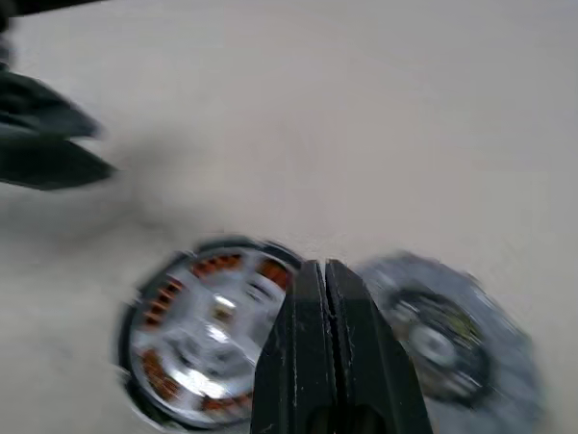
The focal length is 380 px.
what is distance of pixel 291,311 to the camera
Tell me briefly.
I'd say 7.6 centimetres.

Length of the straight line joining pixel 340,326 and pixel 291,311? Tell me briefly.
About 1.0 centimetres.

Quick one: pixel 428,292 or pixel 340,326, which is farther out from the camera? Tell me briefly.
Pixel 428,292, it's more distant.

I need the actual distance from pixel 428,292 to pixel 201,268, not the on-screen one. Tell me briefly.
Straight line: 9.4 centimetres.

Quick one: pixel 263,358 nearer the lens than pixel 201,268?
Yes.

